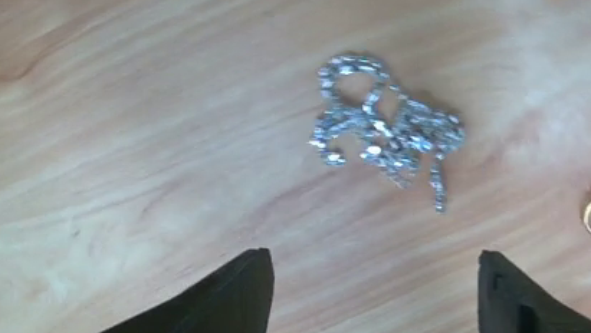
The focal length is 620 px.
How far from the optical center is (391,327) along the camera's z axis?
0.827ft

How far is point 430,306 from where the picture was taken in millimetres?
245

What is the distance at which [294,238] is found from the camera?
0.247 meters

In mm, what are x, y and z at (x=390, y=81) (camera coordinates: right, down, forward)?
(34, -30, 217)

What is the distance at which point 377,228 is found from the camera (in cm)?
23.8

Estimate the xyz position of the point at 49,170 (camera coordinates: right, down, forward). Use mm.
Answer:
(-94, 2, 258)

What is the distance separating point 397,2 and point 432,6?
0.012 metres

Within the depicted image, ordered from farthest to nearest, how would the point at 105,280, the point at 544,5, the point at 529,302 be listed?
the point at 105,280 > the point at 544,5 > the point at 529,302

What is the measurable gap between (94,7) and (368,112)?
0.336 feet

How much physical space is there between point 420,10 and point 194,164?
0.102m

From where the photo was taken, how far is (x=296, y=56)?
0.221m

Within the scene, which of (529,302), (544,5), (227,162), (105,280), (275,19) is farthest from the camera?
(105,280)

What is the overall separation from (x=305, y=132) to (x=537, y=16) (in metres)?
0.091

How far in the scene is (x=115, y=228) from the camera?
26.2 cm

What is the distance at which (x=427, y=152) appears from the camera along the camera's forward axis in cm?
22.3

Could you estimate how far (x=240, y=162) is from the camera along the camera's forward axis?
0.788ft

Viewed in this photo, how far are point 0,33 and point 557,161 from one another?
20.6 centimetres

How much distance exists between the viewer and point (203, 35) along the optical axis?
226mm

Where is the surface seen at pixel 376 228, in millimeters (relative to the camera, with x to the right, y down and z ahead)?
(32, 24, 238)

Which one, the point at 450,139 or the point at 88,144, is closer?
the point at 450,139

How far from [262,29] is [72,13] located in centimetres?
6.8

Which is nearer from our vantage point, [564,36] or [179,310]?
[179,310]

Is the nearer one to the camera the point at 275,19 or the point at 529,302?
the point at 529,302
